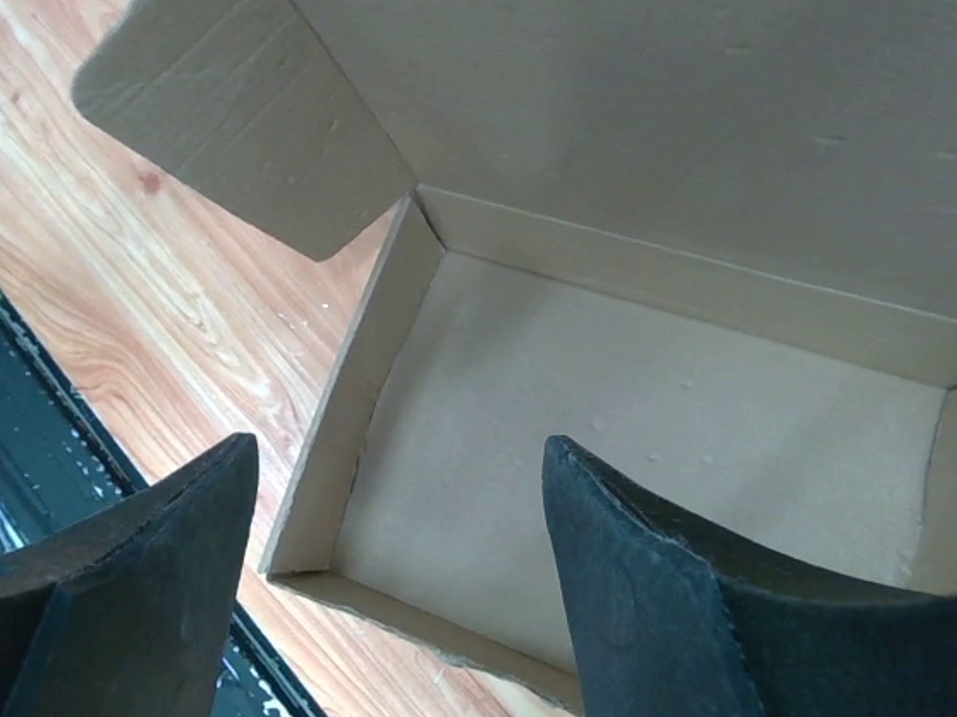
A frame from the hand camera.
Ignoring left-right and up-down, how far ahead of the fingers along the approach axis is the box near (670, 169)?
8.4 centimeters
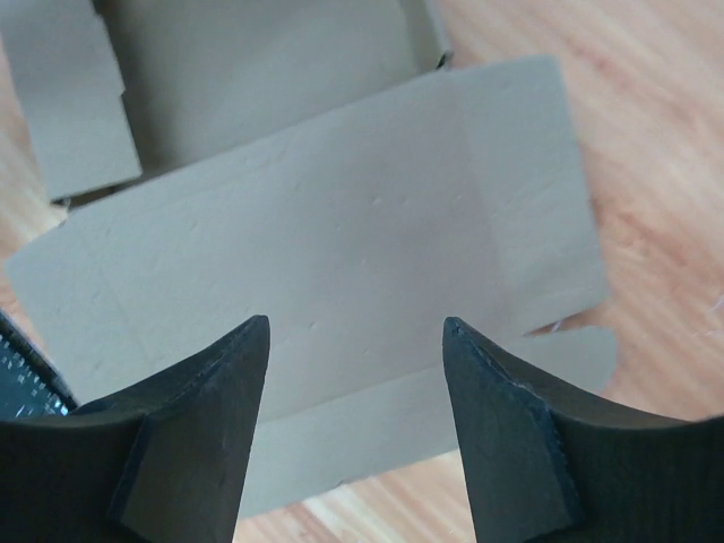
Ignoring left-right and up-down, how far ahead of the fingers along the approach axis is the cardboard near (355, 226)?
11.7 centimeters
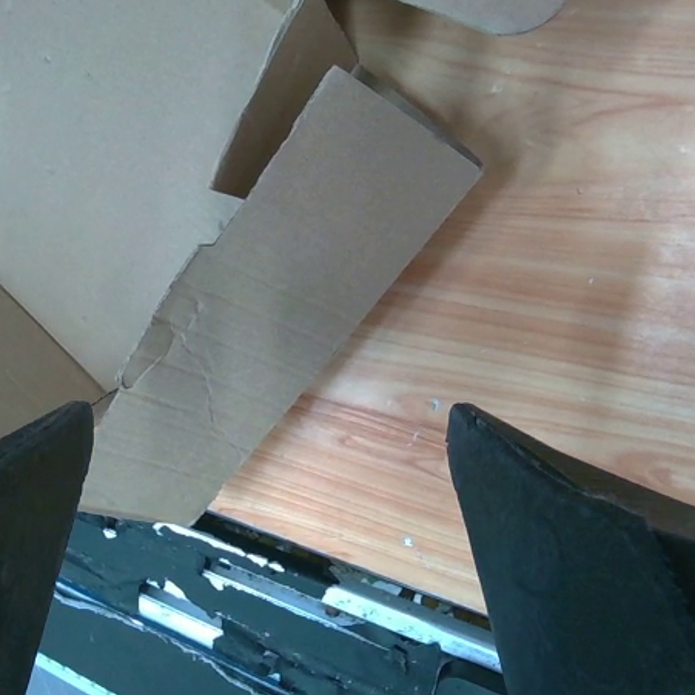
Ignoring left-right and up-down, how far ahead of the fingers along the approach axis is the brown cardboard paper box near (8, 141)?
16.9 centimeters
